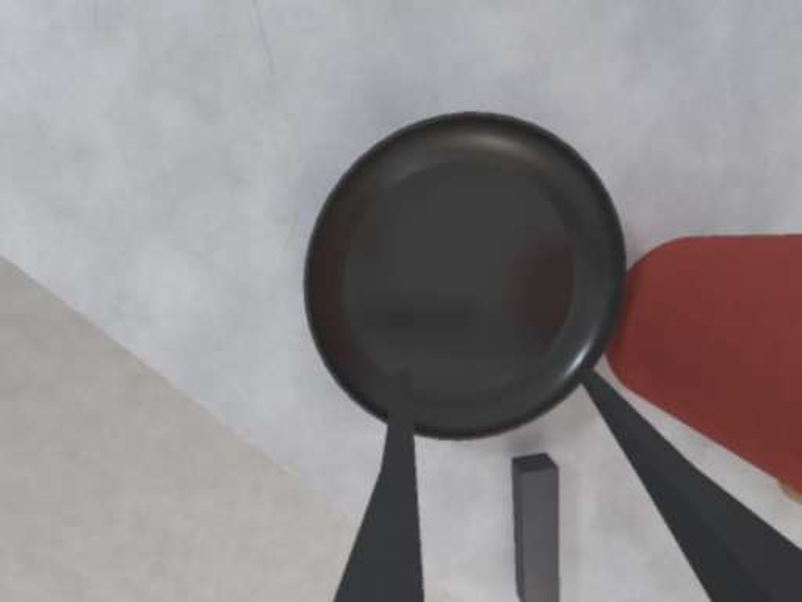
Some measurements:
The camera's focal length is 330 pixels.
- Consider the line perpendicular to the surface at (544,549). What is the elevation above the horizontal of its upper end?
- 90 deg
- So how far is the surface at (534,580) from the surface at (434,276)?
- 0.229 meters
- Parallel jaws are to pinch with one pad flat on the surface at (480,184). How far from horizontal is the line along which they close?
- 90 deg
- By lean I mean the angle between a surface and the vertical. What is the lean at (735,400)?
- 1 deg
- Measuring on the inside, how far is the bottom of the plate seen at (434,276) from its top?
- 0.018 meters
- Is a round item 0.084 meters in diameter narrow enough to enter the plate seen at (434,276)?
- Yes
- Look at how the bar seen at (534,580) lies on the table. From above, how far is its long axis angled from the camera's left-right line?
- 84 deg
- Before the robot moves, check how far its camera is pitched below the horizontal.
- 78 deg
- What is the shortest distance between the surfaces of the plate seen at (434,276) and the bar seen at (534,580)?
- 0.040 meters
